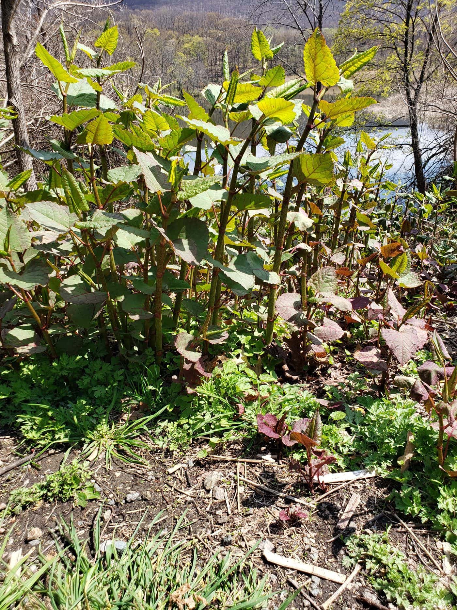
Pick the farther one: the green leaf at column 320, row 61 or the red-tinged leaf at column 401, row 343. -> the red-tinged leaf
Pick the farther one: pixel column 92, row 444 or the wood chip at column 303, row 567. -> pixel column 92, row 444
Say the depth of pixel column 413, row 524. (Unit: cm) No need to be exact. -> 95 cm
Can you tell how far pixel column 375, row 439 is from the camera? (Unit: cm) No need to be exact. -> 110 cm
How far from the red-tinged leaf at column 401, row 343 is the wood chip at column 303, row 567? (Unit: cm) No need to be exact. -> 54 cm
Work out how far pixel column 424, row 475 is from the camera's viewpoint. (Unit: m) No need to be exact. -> 1.01 m
